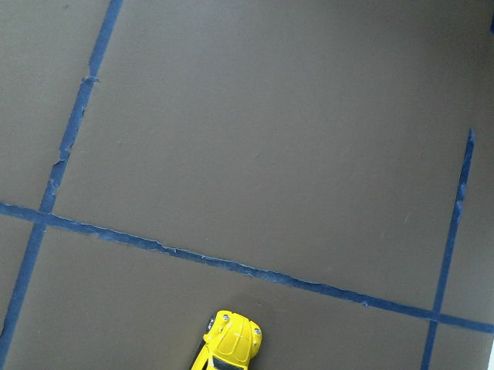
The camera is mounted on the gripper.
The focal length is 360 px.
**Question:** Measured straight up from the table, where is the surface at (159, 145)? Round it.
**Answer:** The surface at (159, 145) is 0 cm above the table.

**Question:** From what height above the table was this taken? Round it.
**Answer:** The lens's height over the table is 33 cm.

